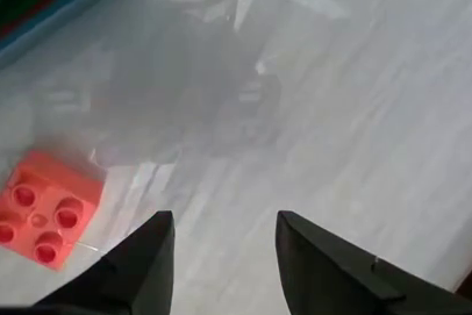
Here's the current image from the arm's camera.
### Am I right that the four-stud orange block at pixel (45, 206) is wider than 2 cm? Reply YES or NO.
YES

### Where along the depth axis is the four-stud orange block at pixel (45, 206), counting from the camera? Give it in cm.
14.0 cm

